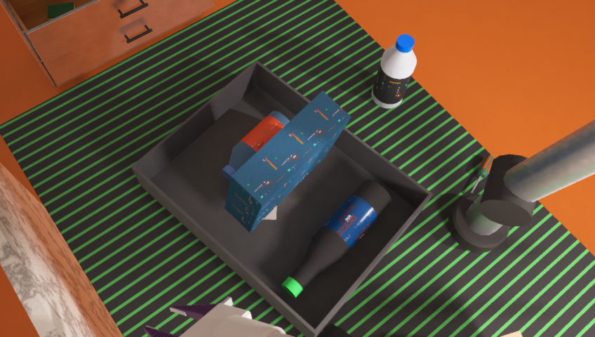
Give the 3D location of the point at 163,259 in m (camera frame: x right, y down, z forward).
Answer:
(-0.222, 0.151, 0.888)

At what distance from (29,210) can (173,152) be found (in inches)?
13.25

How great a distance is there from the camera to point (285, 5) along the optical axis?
1.145m

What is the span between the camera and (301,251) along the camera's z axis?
2.958 feet

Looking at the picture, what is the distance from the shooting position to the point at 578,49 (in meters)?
2.313

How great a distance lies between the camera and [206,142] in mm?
986

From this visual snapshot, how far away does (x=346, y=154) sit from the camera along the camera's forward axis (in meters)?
0.984

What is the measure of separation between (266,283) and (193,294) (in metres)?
0.120

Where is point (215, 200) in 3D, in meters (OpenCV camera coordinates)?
(-0.145, 0.056, 0.936)

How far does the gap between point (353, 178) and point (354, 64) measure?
0.257m

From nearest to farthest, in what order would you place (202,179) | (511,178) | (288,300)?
1. (511,178)
2. (288,300)
3. (202,179)

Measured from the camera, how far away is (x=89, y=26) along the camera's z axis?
5.745ft

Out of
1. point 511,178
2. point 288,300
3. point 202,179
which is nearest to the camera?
point 511,178

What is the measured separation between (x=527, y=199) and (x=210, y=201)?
0.511m

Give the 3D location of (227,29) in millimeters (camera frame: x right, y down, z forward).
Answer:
(-145, -288, 1109)

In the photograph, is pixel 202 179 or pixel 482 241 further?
pixel 202 179

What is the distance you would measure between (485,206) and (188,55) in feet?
2.106

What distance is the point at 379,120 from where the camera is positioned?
1028 mm

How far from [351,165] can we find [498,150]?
1287 millimetres

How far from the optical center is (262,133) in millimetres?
931

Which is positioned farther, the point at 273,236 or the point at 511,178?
the point at 273,236

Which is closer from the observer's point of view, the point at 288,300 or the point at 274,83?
the point at 288,300

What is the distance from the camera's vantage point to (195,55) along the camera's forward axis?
107.7 centimetres
